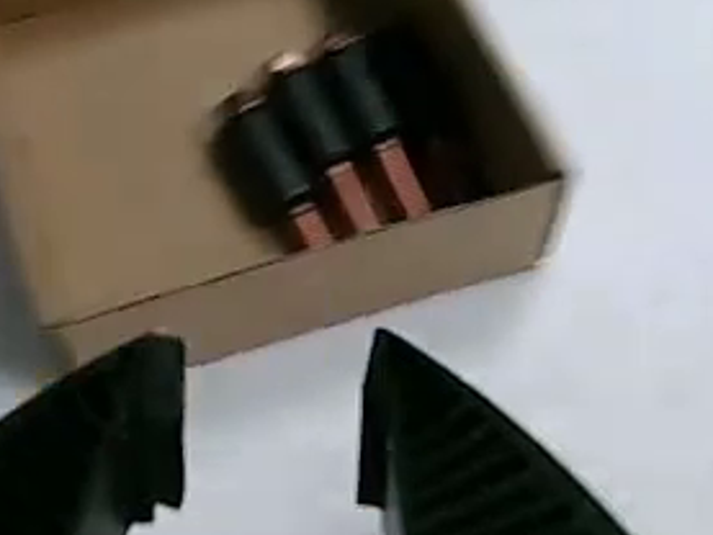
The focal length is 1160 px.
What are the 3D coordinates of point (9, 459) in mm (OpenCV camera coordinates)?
(-33, 18, 109)

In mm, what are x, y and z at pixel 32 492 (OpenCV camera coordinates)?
(-30, 21, 105)

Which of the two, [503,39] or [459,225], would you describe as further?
[503,39]

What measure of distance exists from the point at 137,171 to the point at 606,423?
17.8 centimetres

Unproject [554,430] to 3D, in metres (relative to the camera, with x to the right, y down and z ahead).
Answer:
(0.058, 0.048, 0.353)

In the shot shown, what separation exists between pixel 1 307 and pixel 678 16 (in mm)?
269

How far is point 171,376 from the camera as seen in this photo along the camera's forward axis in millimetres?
129

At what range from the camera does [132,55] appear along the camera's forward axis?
0.433 meters

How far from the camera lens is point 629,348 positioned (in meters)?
0.367

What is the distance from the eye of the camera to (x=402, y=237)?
345mm

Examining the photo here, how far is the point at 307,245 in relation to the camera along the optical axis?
1.272 ft

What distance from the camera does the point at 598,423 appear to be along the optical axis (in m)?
0.353

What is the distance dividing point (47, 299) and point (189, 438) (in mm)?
60

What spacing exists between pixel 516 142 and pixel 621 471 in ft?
0.342

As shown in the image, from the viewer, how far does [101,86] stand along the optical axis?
0.425 m

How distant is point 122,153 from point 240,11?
80mm

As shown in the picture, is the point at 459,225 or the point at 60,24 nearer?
the point at 459,225

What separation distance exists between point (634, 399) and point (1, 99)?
0.775 ft

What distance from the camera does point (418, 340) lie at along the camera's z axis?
14.52 inches

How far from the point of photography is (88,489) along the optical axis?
107 mm
